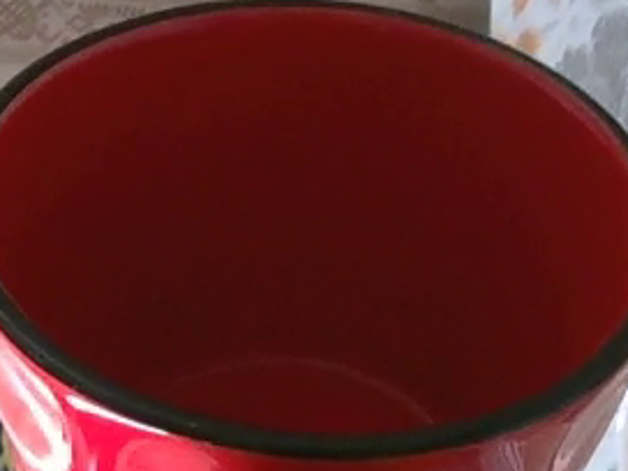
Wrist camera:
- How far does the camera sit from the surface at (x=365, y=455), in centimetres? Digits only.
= 8.4
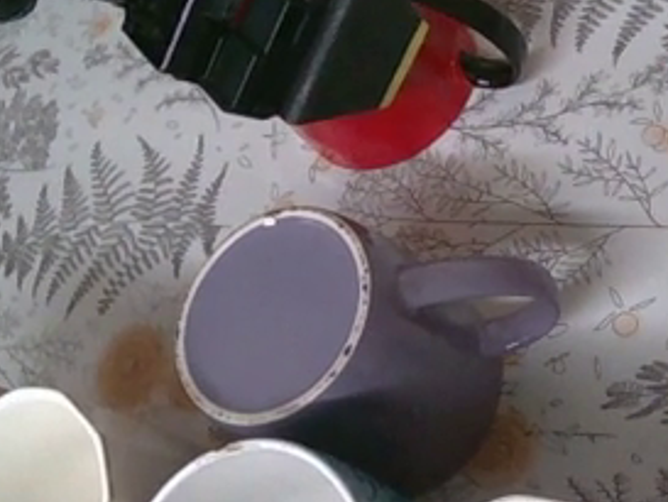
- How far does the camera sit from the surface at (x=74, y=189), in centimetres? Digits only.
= 52.8
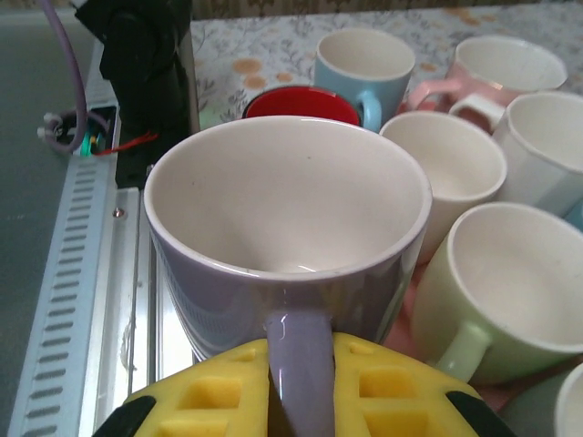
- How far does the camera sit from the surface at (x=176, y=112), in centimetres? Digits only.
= 36.0
